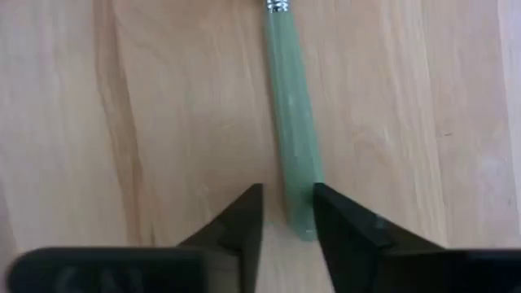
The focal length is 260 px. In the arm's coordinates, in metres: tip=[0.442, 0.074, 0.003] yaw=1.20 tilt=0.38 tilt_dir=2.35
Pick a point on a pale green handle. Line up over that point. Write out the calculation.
Pale green handle: pixel (300, 213)
Going straight down, the gripper lands at: (284, 189)
Offset right in the picture: about 0.008 m
Offset up in the picture: about -0.011 m
Picture right, in the arm's axes = (cos(yaw), sin(yaw)) = (cos(1.20), sin(1.20)) = (0.362, 0.932)
Picture up, in the arm's axes = (-sin(yaw), cos(yaw)) = (-0.932, 0.362)
Move = offset right * picture right + offset up * picture up = 0.008 * (0.362, 0.932) + (-0.011) * (-0.932, 0.362) = (0.013, 0.003) m
Target = tip + move = (0.442, 0.074) + (0.013, 0.003) = (0.455, 0.077) m
Distance to move = sqrt(0.013^2 + 0.003^2) = 0.013 m
Lined up to begin with (within 0.02 m)? 0.013 < 0.02, so yes
